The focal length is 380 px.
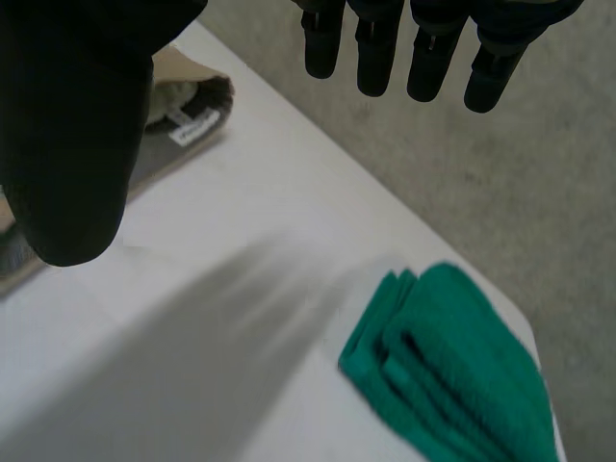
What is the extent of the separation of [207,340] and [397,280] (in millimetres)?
248

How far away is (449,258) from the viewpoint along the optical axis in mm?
610

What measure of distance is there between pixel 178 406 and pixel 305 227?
235mm

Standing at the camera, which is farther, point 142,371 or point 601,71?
point 601,71

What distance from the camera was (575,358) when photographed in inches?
24.95

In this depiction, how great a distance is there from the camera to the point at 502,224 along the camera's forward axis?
619 millimetres

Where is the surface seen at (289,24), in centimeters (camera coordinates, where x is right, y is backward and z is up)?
(-2.7, -66.2, 35.7)

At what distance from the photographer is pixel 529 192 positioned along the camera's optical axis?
1.934 ft

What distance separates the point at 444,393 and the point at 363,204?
12.77 inches

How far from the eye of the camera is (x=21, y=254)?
0.20 metres

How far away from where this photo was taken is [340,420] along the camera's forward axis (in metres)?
0.25

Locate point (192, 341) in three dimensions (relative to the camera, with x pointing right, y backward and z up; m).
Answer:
(-0.067, -0.225, -0.067)

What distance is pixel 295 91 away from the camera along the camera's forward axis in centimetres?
69.3

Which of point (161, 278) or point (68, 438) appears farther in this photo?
point (161, 278)

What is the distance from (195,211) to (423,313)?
19.7 centimetres

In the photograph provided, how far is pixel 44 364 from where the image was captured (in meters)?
0.17

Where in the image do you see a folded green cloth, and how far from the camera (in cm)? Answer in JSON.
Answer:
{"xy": [452, 366], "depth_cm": 26.2}

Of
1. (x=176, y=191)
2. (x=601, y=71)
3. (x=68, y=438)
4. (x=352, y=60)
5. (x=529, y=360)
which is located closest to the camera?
(x=68, y=438)
